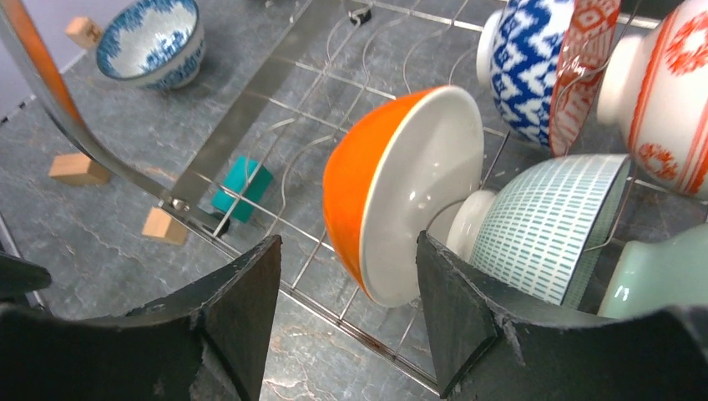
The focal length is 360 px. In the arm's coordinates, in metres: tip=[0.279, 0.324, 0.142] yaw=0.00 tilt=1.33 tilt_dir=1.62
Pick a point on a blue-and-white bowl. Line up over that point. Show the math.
Blue-and-white bowl: at (151, 49)
Going straight down, the gripper lands at: (350, 244)
Offset right in the picture ≈ -0.259 m
Offset up in the picture ≈ 0.287 m
Picture right, in the arm's axes = (cos(yaw), sin(yaw)) = (cos(0.00), sin(0.00)) = (1.000, 0.000)
Picture up, in the arm's axes = (-sin(yaw), cos(yaw)) = (0.000, 1.000)
Move = offset right × picture right + offset up × picture up = -0.259 × (1.000, 0.000) + 0.287 × (0.000, 1.000) = (-0.259, 0.287) m
Target = tip + move = (0.279, 0.324) + (-0.259, 0.287) = (0.020, 0.611) m
Distance to move = √((-0.259)² + 0.287²) = 0.387 m
Lined up to begin with (within 0.02 m)? 0.387 ≥ 0.02, so no
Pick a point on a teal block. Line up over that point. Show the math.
Teal block: at (237, 177)
Going straight down, the gripper lands at: (350, 244)
Offset right in the picture ≈ -0.121 m
Offset up in the picture ≈ 0.101 m
Picture right, in the arm's axes = (cos(yaw), sin(yaw)) = (cos(0.00), sin(0.00)) = (1.000, 0.000)
Picture up, in the arm's axes = (-sin(yaw), cos(yaw)) = (0.000, 1.000)
Move = offset right × picture right + offset up × picture up = -0.121 × (1.000, 0.000) + 0.101 × (0.000, 1.000) = (-0.121, 0.101) m
Target = tip + move = (0.279, 0.324) + (-0.121, 0.101) = (0.158, 0.425) m
Distance to move = √((-0.121)² + 0.101²) = 0.158 m
Lined up to begin with (within 0.02 m)? 0.158 ≥ 0.02, so no
